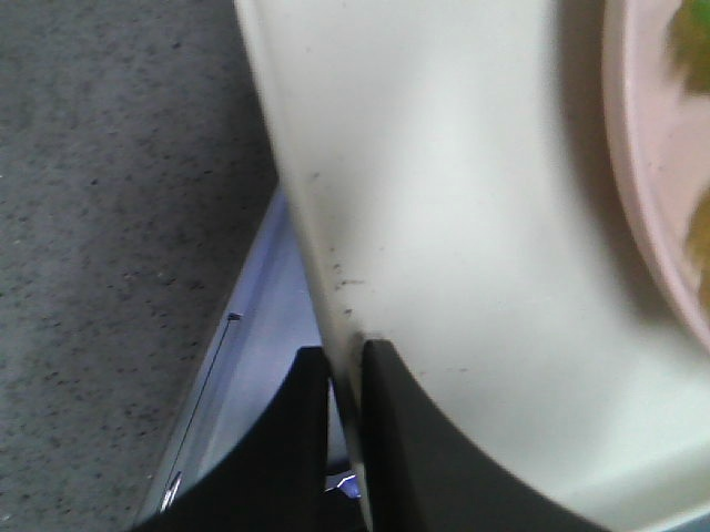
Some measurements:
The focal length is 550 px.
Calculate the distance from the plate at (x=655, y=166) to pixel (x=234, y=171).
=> Straight line: 171 mm.
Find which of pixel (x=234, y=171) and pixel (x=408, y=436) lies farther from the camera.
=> Pixel (x=234, y=171) lies farther out.
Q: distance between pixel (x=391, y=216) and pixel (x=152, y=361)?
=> Looks like 155 mm.
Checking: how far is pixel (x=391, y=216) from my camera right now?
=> That's 129 mm.
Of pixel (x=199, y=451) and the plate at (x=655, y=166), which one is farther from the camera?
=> Pixel (x=199, y=451) is farther.
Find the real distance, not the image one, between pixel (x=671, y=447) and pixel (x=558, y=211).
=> About 75 mm, straight-line.
